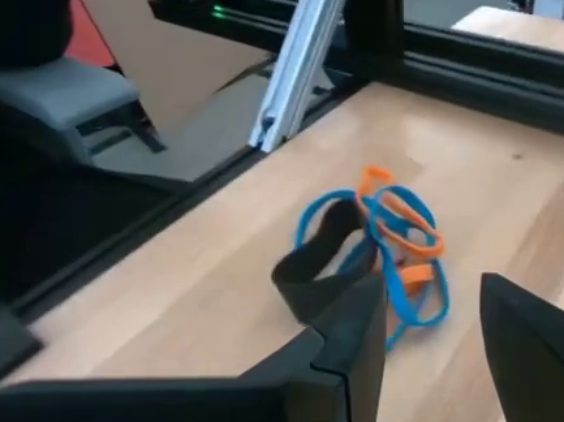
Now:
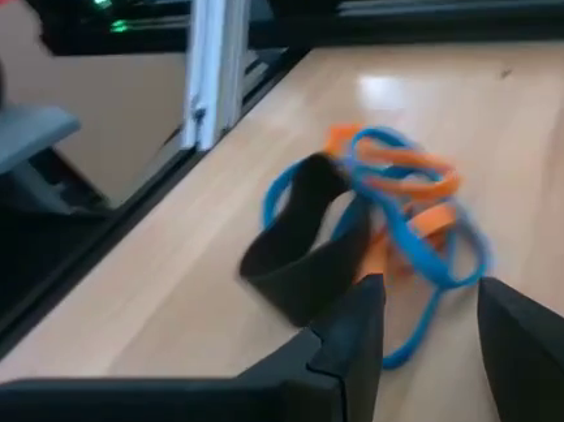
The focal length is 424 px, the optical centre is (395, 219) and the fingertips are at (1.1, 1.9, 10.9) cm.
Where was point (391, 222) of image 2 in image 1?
[385, 265]
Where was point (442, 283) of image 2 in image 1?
[408, 321]
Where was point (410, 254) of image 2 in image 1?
[394, 297]
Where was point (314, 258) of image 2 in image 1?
[322, 283]
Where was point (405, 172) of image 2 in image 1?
[410, 225]
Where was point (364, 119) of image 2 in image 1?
[396, 163]
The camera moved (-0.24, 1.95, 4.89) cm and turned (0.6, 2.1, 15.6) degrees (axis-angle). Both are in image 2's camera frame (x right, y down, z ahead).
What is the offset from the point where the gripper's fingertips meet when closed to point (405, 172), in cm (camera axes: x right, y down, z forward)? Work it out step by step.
In image 1: (410, 225)
Lens distortion: small
With the camera's turn undone = (410, 225) rotated by (-0.6, -2.1, -15.6) degrees = (396, 227)
Parallax in y = 227 - 172 = 55 px
Pixels from centre = 227 - 219 = 8 px
Depth = (focal length · move down - pixels from centre · move ahead) / parallax = (424 · 1.95 - 8 · 4.89) / 55 = (826.8 - 39.12) / 55 = 787.68 / 55 = 14.3 cm
Right of the camera = (x - centre x) · depth / focal length = (405 - 395) · 14.3 / 424 = 0.3 cm
Down from the camera = (y - centre y) · depth / focal length = (172 - 219) · 14.3 / 424 = -1.6 cm
From the fingertips = (right, down, depth) - fingertips = (0.3, -1.6, 14.3) - (1.1, 1.9, 10.9) = (-0.8, -3.5, 3.4) cm
Would closing now pinch that exact spot? no
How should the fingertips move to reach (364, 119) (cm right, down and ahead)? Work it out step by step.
In image 1: (396, 163)
Lens distortion: small
With the camera's turn undone = (396, 163) rotated by (-0.6, -2.1, -15.6) degrees = (366, 171)
Parallax in y = 171 - 119 = 52 px
Pixels from centre = 171 - 219 = -48 px
Depth = (focal length · move down - pixels from centre · move ahead) / parallax = (424 · 1.95 - (-48) · 4.89) / 52 = (826.8 - (-234.72)) / 52 = 1061.52 / 52 = 20.4 cm
Right of the camera = (x - centre x) · depth / focal length = (364 - 395) · 20.4 / 424 = -1.5 cm
Down from the camera = (y - centre y) · depth / focal length = (119 - 219) · 20.4 / 424 = -4.8 cm
From the fingertips = (right, down, depth) - fingertips = (-1.5, -4.8, 20.4) - (1.1, 1.9, 10.9) = (-2.6, -6.7, 9.5) cm
Would closing now pinch that exact spot? no
